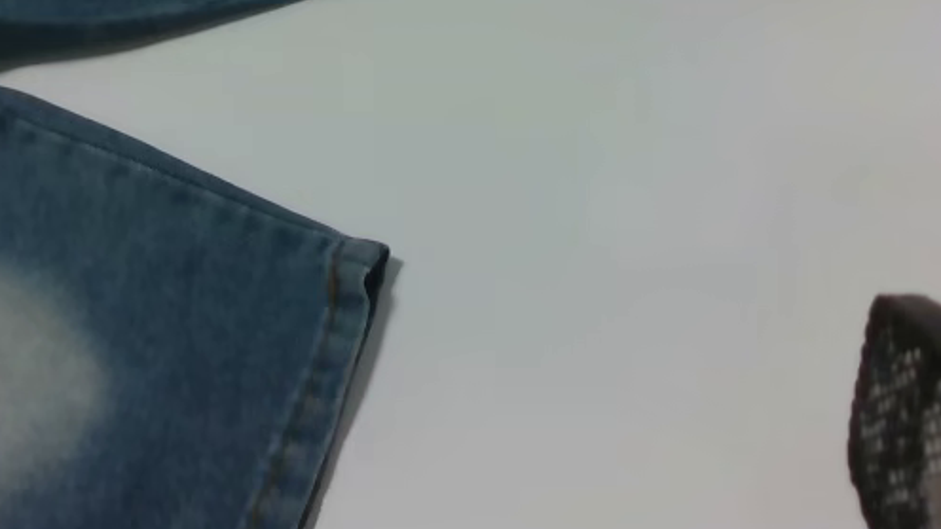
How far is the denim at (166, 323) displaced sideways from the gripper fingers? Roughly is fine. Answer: left 7 centimeters
